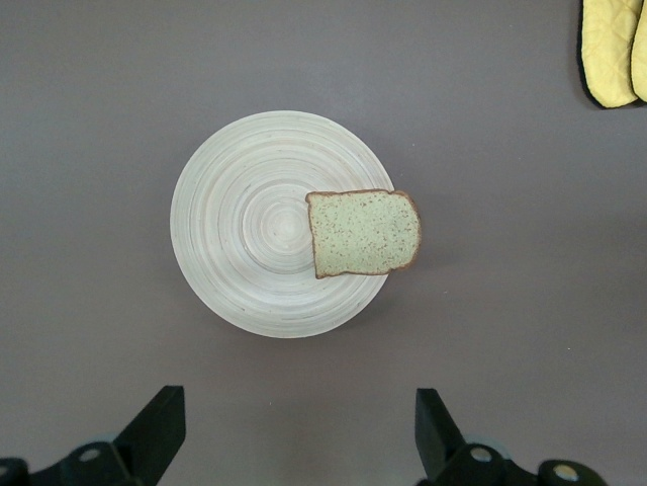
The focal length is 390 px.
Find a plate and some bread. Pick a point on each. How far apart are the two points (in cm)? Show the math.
Plate: pixel (241, 237), depth ≈ 54.0 cm
Bread: pixel (367, 233), depth ≈ 49.8 cm
Offset across the image ≈ 17.0 cm
Depth offset = 54.0 - 49.8 = 4.2 cm
Total distance = √(offset across the image² + depth offset²) = √(17.0² + 4.2²) = 17.5 cm
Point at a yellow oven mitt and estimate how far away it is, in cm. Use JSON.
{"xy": [610, 20], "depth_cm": 47.9}
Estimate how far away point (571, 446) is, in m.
0.614
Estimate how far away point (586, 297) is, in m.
0.564
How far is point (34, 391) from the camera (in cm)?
59.2
